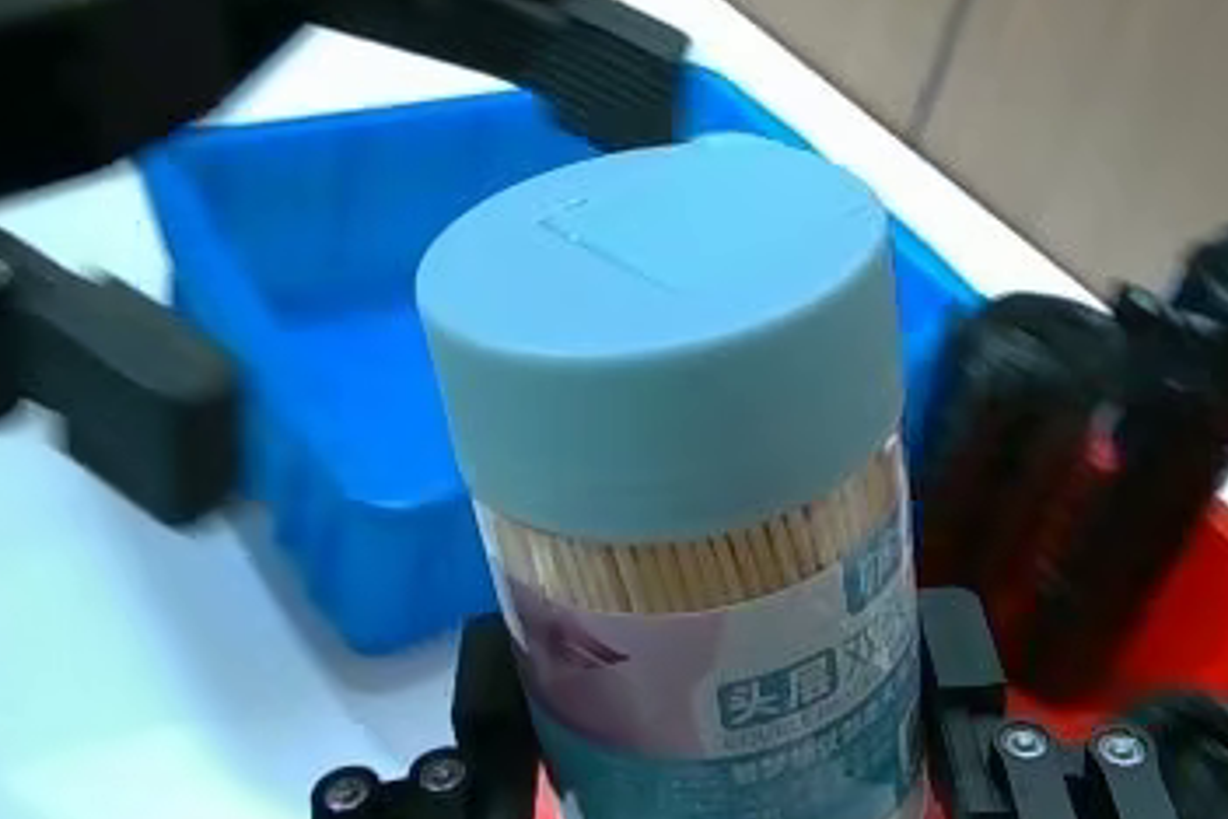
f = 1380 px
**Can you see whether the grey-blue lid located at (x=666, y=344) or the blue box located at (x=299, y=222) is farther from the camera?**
The blue box

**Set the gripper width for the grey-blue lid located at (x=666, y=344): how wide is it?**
4.3 cm

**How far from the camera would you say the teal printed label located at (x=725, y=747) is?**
13.4 cm

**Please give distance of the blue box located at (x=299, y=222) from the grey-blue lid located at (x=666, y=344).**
38.9 cm

